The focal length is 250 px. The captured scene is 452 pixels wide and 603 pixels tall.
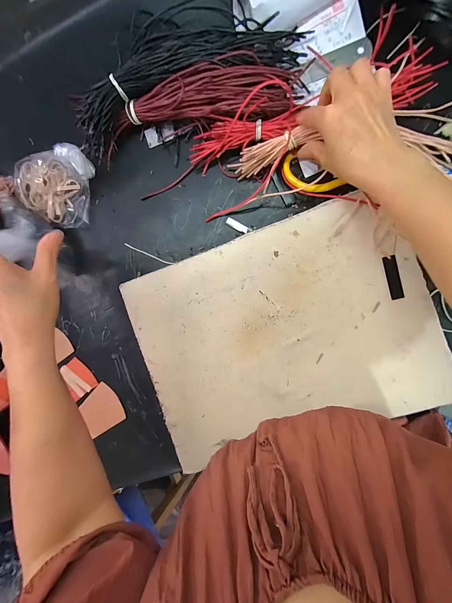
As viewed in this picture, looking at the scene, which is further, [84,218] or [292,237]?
[84,218]

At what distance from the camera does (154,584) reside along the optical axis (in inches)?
7.96

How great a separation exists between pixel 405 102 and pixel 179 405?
520 mm

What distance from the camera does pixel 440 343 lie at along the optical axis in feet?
1.073

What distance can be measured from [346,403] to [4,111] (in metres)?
0.638

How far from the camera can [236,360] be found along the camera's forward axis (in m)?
0.359

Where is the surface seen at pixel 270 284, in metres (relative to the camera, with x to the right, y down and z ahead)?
(0.061, -0.024, 0.351)

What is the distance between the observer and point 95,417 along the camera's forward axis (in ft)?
1.420

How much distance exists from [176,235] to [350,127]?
255mm

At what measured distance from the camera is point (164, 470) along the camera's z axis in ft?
1.479

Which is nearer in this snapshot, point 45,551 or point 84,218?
point 45,551

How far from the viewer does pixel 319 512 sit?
0.186 metres

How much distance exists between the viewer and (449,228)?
222mm

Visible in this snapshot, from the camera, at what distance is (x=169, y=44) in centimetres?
32.8

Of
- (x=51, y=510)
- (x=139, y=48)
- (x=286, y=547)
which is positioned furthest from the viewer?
(x=139, y=48)

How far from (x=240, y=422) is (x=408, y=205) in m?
0.326

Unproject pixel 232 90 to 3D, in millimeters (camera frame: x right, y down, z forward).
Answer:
(8, -278, 332)

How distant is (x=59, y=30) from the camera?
33.2 centimetres

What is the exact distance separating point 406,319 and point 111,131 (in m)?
0.486

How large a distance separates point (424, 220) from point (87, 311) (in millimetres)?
456

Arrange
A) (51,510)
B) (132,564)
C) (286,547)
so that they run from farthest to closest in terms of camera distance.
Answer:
(51,510), (132,564), (286,547)

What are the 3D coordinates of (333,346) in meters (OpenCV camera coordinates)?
(0.145, 0.060, 0.342)
